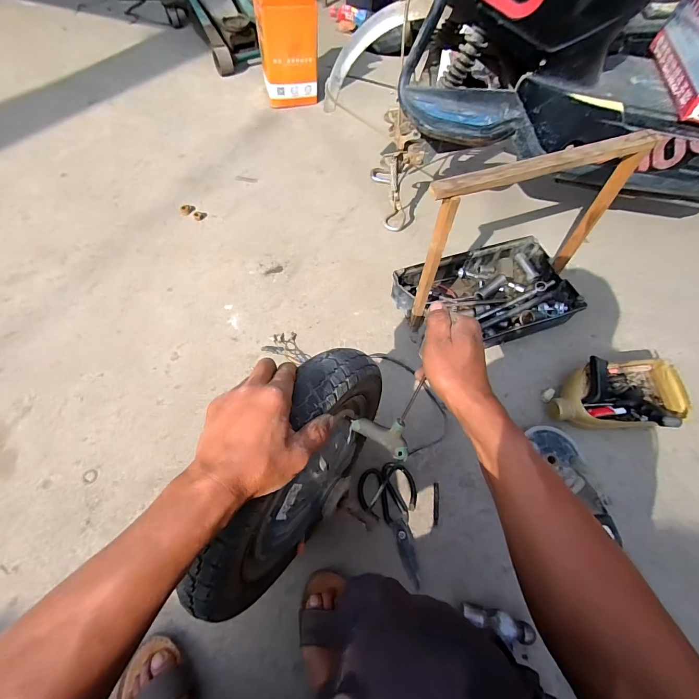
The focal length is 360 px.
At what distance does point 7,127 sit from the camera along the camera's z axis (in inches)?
38.43

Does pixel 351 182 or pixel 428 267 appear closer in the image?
pixel 428 267

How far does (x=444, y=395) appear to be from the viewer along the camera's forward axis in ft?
1.21

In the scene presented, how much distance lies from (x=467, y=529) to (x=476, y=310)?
0.44 metres

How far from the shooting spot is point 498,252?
83.3cm

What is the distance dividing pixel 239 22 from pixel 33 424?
4.356 ft

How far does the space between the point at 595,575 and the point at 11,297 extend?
1.09 metres

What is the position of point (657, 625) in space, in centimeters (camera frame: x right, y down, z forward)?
(21.7, 19.4, 25.3)

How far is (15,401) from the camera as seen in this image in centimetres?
67.7

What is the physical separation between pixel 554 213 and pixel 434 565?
35.11 inches

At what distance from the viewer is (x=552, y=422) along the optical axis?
708mm

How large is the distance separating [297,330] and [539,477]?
567mm

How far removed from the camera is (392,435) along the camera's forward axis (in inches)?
17.17

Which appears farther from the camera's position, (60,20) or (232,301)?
(60,20)

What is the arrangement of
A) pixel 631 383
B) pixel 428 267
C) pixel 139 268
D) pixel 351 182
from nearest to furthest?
1. pixel 428 267
2. pixel 631 383
3. pixel 139 268
4. pixel 351 182

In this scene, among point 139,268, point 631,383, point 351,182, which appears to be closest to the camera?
point 631,383

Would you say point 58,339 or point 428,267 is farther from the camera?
point 58,339

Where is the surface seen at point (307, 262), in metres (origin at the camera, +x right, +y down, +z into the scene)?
(-0.102, -0.212, 0.873)

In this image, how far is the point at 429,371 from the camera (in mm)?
377

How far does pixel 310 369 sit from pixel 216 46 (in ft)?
4.29

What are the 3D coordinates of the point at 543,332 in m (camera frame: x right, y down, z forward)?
(0.411, -0.037, 0.763)

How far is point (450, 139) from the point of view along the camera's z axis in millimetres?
644

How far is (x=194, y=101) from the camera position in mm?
1094
